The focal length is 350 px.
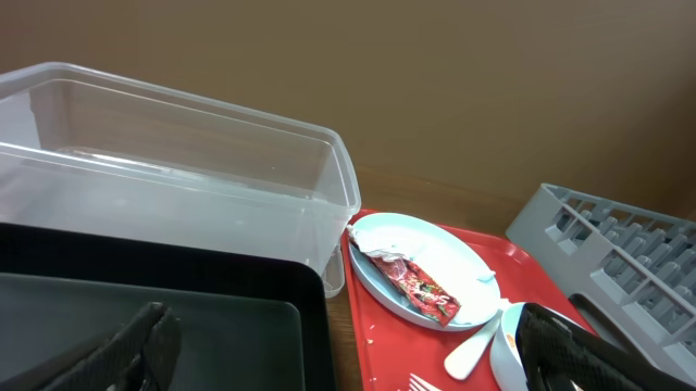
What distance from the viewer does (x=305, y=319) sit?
0.303 m

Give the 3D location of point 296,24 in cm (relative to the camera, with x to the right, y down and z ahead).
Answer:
(-7.8, -25.7, 52.3)

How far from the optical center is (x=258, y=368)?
10.16 inches

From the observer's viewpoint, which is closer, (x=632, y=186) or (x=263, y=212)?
(x=263, y=212)

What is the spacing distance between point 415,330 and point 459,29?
46.8 cm

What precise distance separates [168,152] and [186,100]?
72 mm

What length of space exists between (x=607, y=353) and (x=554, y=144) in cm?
74.3

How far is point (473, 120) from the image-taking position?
2.117 ft

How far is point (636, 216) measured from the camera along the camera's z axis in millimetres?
634

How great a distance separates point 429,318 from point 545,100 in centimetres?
51.9

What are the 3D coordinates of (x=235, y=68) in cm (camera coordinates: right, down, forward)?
(-17.4, -19.7, 54.2)

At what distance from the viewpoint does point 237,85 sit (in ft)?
1.820

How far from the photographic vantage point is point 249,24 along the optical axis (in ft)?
1.687

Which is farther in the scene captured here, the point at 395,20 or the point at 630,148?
the point at 630,148

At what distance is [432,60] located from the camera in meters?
0.580

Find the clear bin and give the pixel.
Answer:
(163, 173)

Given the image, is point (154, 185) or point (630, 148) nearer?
point (154, 185)

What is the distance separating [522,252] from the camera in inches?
20.34
